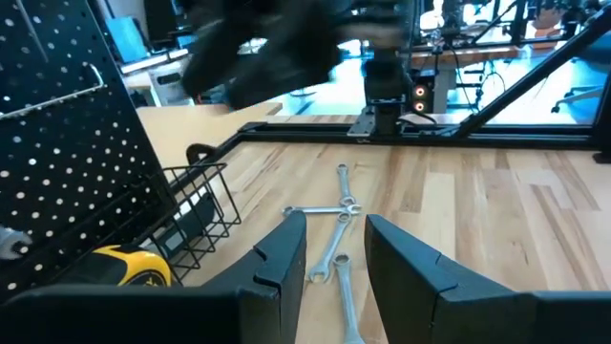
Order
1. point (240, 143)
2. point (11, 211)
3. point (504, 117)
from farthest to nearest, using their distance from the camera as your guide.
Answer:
point (240, 143) > point (504, 117) > point (11, 211)

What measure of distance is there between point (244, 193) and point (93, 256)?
1.127ft

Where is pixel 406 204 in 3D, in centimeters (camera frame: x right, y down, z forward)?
(15.0, 4.4, 47.4)

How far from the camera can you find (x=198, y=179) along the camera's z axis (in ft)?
2.147

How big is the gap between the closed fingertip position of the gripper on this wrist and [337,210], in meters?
0.372

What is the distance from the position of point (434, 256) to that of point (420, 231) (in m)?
0.367

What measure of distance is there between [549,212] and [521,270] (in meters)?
0.125

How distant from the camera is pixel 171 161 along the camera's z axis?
30.29 inches

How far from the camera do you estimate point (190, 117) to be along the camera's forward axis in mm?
1103

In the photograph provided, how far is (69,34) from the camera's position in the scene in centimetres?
34.7

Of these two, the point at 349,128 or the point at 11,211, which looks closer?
the point at 11,211

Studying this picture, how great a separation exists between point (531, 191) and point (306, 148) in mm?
425

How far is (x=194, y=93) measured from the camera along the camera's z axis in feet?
0.594

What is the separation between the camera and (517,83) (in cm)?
54.1

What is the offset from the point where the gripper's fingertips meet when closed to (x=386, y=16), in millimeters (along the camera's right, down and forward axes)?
(38, -117, 80)

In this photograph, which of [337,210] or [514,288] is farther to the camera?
[337,210]

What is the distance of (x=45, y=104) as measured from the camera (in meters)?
0.328

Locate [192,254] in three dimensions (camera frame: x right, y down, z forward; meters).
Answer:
(-0.157, 0.108, 0.418)

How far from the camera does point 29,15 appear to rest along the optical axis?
0.315 meters

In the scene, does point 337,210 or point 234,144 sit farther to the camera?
point 234,144

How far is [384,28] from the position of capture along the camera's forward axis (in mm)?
188

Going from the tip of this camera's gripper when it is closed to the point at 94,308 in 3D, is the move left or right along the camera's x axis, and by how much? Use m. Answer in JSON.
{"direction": "left", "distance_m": 0.034}

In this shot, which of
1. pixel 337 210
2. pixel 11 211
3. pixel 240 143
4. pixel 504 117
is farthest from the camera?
pixel 240 143

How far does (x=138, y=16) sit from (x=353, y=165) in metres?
4.084

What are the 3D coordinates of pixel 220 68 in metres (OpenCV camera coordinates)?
(-0.056, -0.068, 0.196)

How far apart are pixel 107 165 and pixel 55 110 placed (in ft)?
0.280

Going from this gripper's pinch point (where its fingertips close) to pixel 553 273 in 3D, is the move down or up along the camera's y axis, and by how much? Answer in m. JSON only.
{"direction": "down", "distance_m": 0.087}
